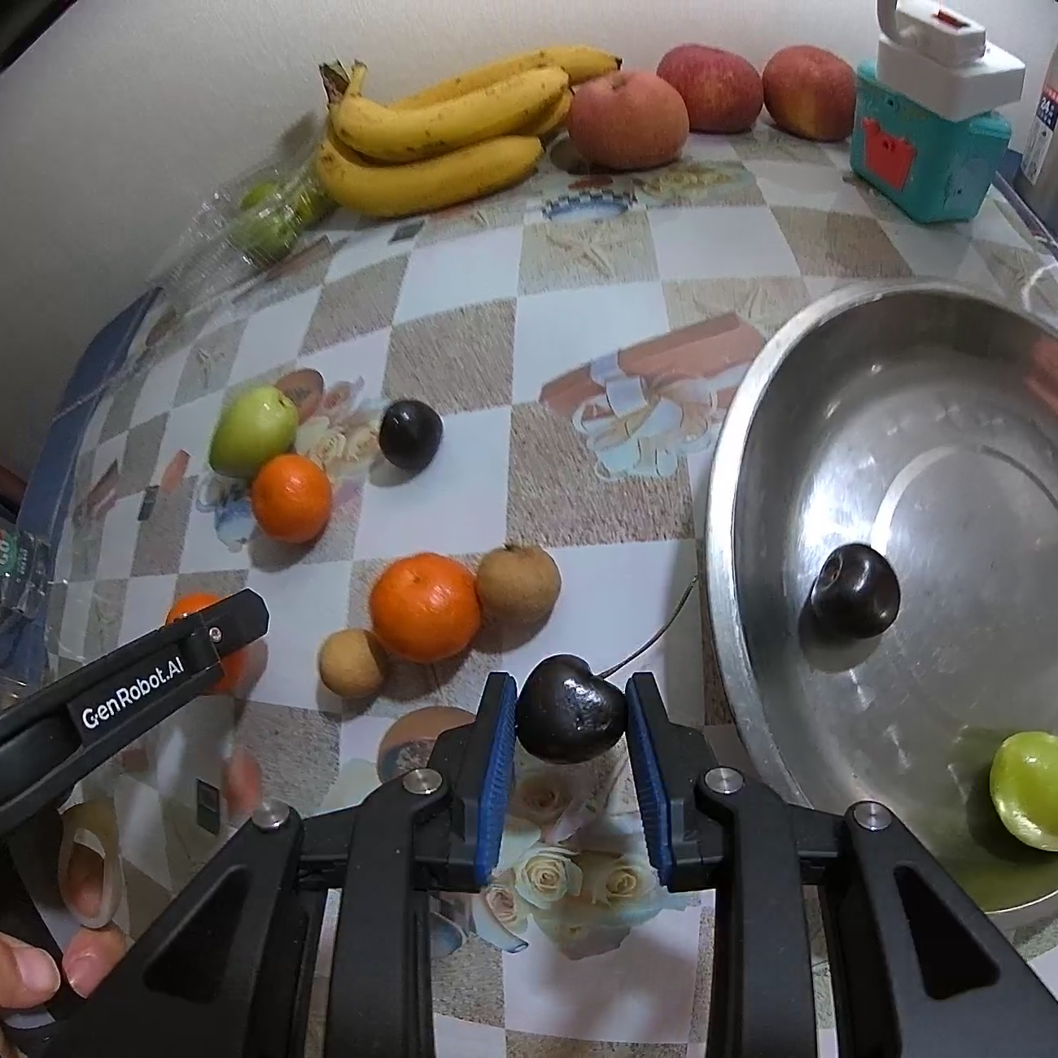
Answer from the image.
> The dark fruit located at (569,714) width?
About 2.6 cm.
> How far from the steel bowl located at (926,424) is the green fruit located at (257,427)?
Around 29.0 cm, point to point.
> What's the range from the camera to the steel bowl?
It's 15.6 cm away.
